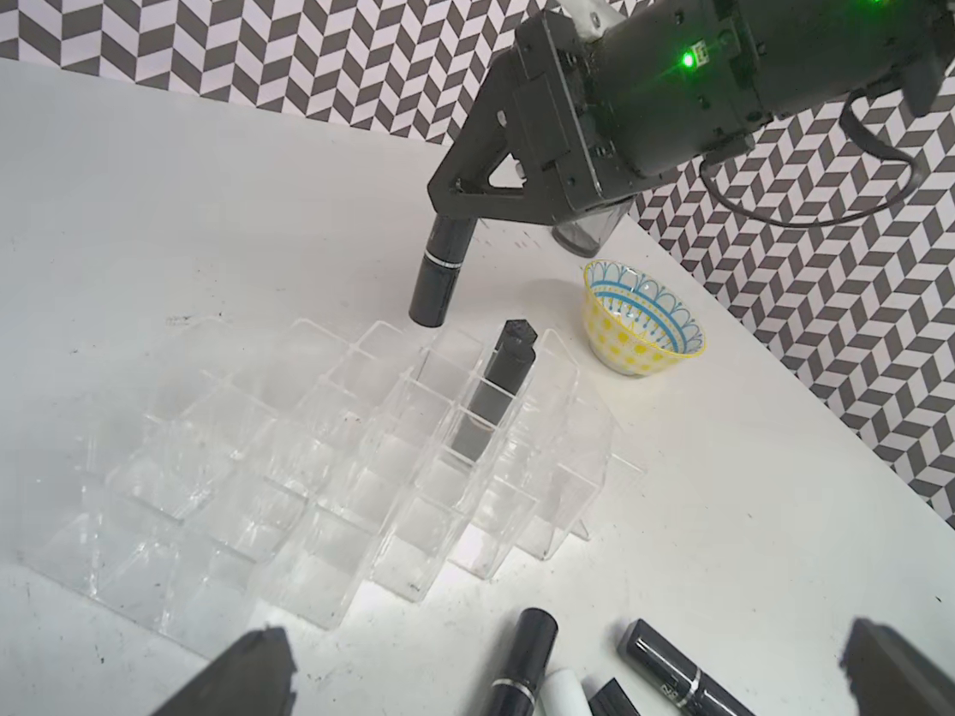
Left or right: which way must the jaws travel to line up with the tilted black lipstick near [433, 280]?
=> Left
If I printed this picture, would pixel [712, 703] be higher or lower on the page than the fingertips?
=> Lower
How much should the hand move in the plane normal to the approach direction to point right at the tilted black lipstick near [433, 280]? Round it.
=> Left 6 cm and down 4 cm
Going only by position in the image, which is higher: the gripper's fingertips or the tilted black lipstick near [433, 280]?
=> The tilted black lipstick near [433, 280]
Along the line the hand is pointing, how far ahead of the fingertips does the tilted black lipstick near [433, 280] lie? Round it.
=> Approx. 23 cm
